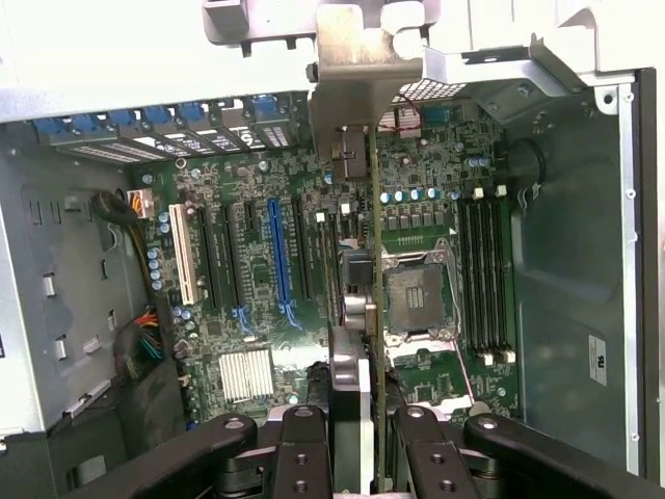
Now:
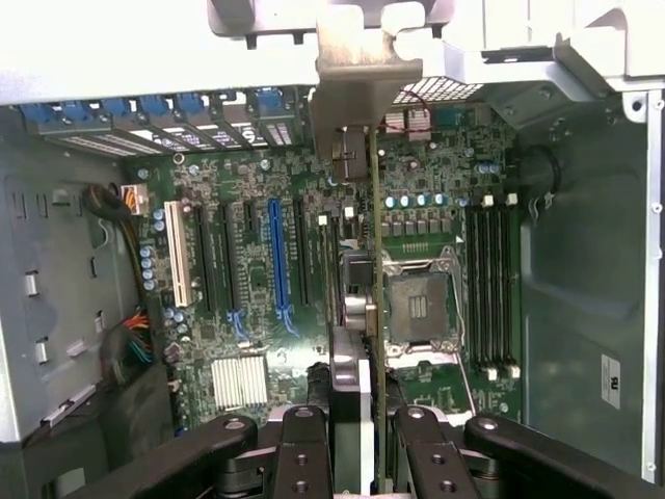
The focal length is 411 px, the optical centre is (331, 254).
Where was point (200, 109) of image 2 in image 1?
[200, 116]
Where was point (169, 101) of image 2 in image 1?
[171, 110]
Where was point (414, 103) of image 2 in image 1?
[402, 102]
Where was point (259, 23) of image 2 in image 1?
[253, 31]
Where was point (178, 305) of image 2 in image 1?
[185, 303]
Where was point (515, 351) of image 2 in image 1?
[510, 337]
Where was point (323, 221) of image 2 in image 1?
[321, 218]
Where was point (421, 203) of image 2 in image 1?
[414, 197]
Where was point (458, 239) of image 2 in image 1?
[452, 231]
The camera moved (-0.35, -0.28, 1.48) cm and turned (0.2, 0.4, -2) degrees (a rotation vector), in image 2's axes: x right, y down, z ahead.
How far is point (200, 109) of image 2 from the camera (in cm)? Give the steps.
Same point in image 1: (200, 116)
Lens distortion: small
With the camera's turn undone = (200, 116) rotated by (-0.2, -0.4, 2) degrees = (202, 113)
Disparity in y = 113 - 109 = 4 px, too small to triangulate
Estimated depth ≈ 22.1 cm
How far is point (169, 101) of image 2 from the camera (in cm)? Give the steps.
Same point in image 1: (171, 110)
Lens distortion: small
With the camera's turn undone = (171, 110) rotated by (-0.2, -0.4, 2) degrees = (173, 106)
Disparity in y = 106 - 101 = 5 px, too small to triangulate
Estimated depth ≈ 22.3 cm
